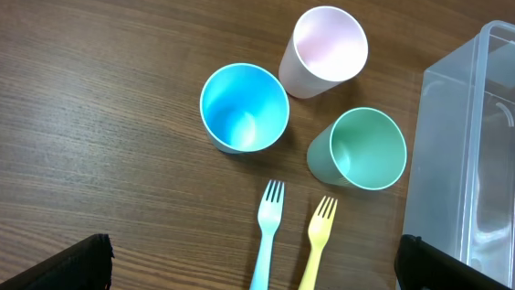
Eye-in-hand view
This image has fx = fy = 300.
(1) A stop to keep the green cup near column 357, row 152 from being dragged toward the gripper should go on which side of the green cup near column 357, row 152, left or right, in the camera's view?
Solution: left
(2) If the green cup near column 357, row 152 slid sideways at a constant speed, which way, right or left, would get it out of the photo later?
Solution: left
